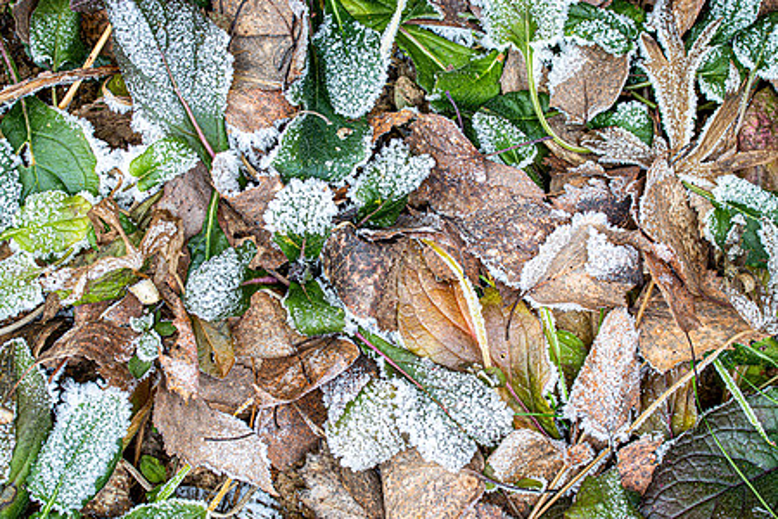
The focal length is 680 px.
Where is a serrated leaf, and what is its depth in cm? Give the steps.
Location: (163, 163)
Endpoints: (133, 175), (192, 149)
Size in the image = √((192 − 133)² + (175 − 149)²) = 64 px
Physical size ≈ 2.6 cm
Depth = focal length × physical size / size in the image = 680 × 2.6 / 64 = 27.6 cm
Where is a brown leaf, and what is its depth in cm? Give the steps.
Location: (483, 199)
Endpoints: (414, 123), (533, 255)
Size in the image = √((533 − 414)² + (255 − 123)²) = 178 px
Physical size ≈ 7.3 cm
Depth = focal length × physical size / size in the image = 680 × 7.3 / 178 = 27.9 cm
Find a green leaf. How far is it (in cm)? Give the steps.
Location: (469, 83)
Endpoints: (431, 106), (503, 59)
Size in the image = √((503 − 431)² + (106 − 59)²) = 86 px
Physical size ≈ 3.6 cm
Depth = focal length × physical size / size in the image = 680 × 3.6 / 86 = 28.5 cm
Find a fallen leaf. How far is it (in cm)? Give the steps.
Location: (607, 379)
Endpoints: (595, 438), (624, 308)
Size in the image = √((624 − 595)² + (438 − 308)²) = 133 px
Physical size ≈ 5.5 cm
Depth = focal length × physical size / size in the image = 680 × 5.5 / 133 = 28.1 cm
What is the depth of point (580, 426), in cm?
28.4
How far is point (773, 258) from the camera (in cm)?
28.0
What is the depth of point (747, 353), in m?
0.29
